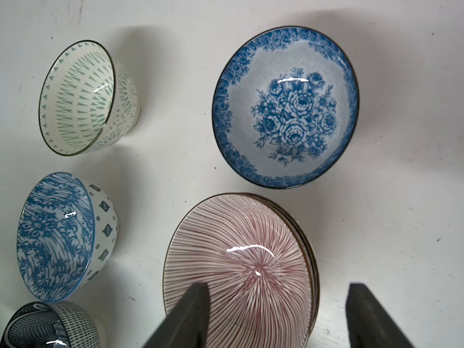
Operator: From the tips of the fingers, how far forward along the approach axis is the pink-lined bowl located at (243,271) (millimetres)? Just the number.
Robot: 94
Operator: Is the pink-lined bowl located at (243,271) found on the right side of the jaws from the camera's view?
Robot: no
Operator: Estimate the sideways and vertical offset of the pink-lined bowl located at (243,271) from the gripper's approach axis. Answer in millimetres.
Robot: 25 to the left, 101 down
